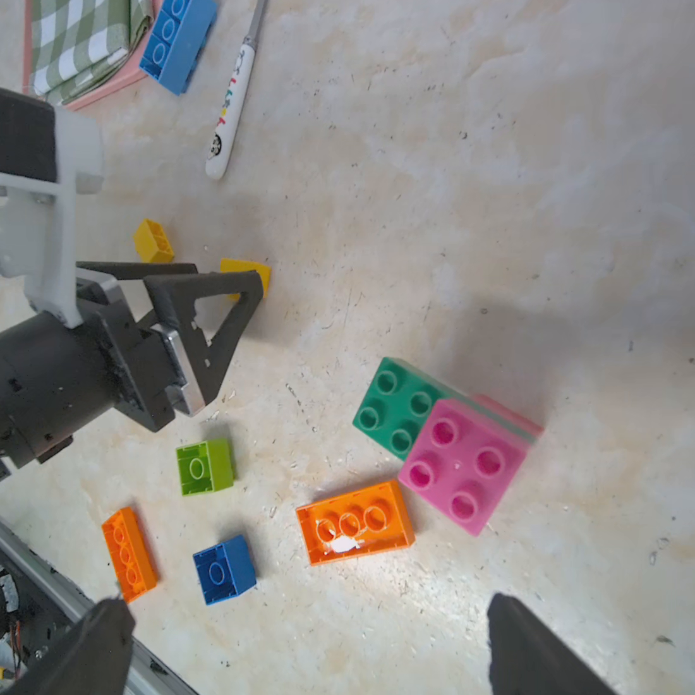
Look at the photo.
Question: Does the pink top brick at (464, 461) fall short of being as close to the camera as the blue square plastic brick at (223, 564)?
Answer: no

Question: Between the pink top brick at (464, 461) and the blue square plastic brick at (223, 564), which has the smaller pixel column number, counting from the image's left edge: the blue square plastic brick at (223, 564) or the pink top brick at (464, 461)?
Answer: the blue square plastic brick

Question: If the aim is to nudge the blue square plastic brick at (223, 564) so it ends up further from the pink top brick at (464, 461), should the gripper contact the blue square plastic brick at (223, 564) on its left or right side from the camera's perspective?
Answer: right

